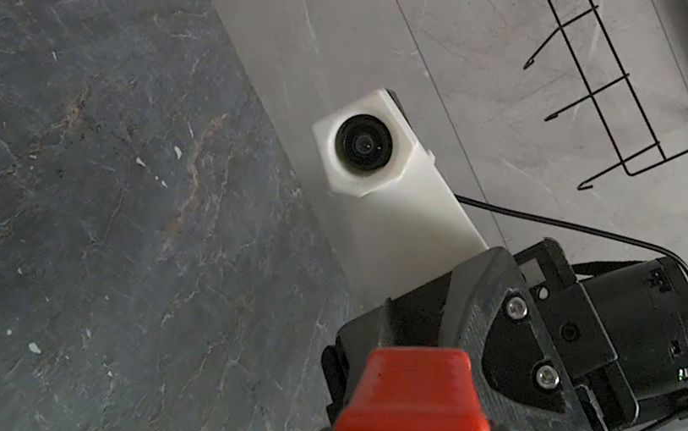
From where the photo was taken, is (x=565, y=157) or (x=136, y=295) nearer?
(x=136, y=295)

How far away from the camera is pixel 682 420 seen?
290mm

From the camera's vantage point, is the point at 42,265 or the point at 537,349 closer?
the point at 537,349

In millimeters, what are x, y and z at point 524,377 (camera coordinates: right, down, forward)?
(58, 46, 179)

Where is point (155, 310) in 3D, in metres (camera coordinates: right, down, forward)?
(-0.120, 0.055, 0.402)

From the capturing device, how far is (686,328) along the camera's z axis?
0.782ft

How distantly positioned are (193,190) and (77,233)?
124 mm

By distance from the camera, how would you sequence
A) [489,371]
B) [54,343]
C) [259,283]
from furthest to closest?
[259,283]
[54,343]
[489,371]

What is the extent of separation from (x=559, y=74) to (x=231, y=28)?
39.1 centimetres

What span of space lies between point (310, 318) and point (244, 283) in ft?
0.34

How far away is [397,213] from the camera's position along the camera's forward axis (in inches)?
8.08

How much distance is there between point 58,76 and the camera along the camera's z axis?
1.294ft

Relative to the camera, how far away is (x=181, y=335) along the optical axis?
41.4 centimetres

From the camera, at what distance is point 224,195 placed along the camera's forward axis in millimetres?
517

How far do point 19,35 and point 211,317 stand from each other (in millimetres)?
218

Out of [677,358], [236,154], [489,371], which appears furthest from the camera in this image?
[236,154]

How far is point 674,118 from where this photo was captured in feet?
1.89

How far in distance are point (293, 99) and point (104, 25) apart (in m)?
0.27

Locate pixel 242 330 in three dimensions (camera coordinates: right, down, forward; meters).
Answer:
(-0.075, 0.081, 0.476)

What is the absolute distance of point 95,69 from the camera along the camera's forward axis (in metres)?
0.43

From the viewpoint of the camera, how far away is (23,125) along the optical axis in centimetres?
35.9

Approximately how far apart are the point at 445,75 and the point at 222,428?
0.41 meters
